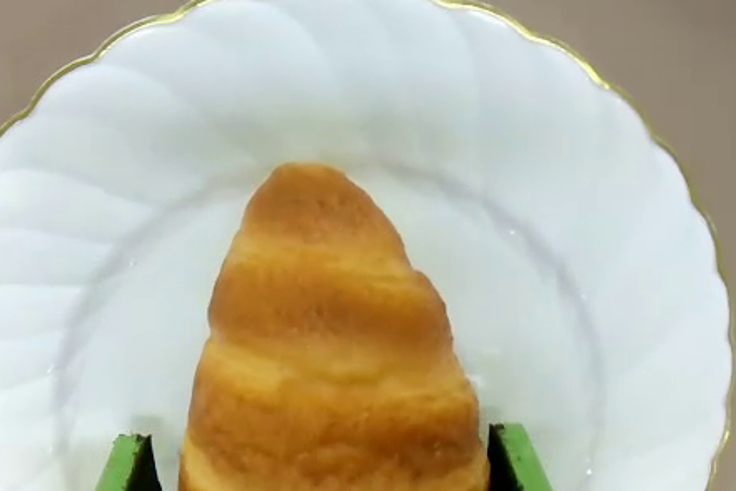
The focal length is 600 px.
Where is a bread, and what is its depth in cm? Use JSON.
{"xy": [334, 418], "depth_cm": 10.8}
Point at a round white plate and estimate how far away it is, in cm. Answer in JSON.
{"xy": [55, 166], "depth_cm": 13.0}
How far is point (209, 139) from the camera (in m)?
0.13
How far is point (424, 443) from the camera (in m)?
0.11
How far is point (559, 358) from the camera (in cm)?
14.0
